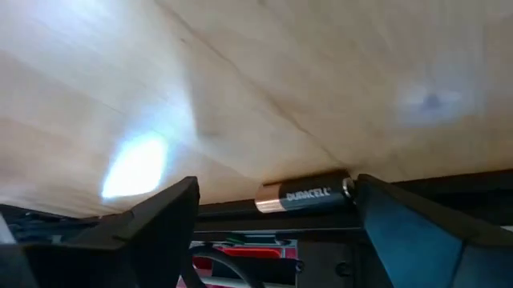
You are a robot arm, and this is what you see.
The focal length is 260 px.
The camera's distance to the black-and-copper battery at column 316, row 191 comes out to 12 cm.
